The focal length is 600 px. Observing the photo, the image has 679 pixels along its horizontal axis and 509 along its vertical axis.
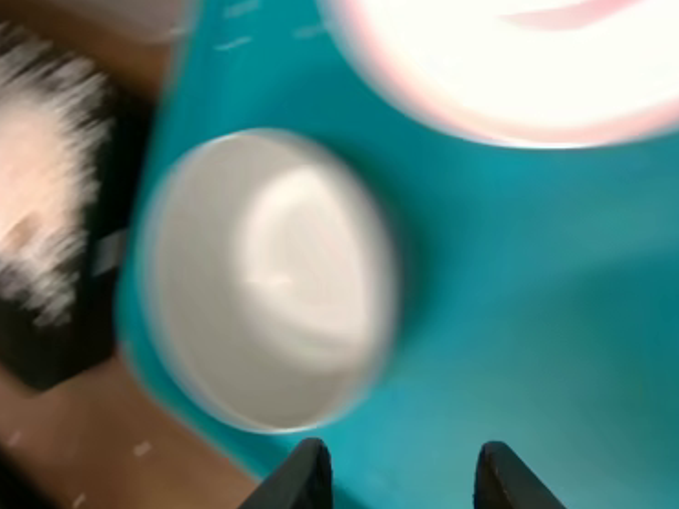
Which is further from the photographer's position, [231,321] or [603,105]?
[231,321]

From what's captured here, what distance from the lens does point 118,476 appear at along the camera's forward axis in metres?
0.381

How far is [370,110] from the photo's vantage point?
0.841 feet

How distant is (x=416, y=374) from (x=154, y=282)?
12.1 cm

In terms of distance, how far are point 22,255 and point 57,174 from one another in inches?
2.60

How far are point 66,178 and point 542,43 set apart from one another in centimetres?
28.8

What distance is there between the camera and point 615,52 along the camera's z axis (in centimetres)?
19.3

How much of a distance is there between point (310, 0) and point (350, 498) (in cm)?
23.0

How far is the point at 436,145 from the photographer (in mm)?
242

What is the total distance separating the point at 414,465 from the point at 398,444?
0.039 ft

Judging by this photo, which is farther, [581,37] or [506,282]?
[506,282]

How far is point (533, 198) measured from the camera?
0.728 ft

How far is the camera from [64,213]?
376 millimetres

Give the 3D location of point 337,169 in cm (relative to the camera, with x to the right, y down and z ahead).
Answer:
(0.0, -3.8, 26.8)

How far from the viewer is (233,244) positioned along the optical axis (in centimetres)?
29.0

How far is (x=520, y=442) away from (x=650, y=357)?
6.3 centimetres

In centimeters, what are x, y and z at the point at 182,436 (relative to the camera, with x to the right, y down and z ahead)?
(-8.8, 10.3, 34.5)

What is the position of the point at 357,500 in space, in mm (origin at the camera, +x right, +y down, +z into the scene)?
(9, 117, 280)

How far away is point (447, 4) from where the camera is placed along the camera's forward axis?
0.732ft

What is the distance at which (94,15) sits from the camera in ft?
1.140

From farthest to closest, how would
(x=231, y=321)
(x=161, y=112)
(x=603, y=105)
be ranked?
(x=161, y=112), (x=231, y=321), (x=603, y=105)

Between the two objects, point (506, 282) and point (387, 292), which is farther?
point (387, 292)

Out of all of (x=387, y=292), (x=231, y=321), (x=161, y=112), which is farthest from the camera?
(x=161, y=112)
